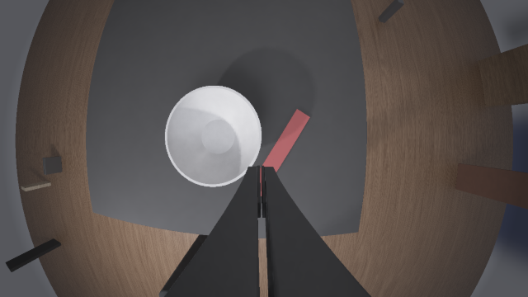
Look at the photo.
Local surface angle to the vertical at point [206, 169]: 44°
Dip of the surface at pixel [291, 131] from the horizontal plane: 0°
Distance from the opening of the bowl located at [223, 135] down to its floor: 58 mm
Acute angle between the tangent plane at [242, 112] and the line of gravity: 41°
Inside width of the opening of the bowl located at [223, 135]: 172 mm
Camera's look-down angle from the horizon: 88°
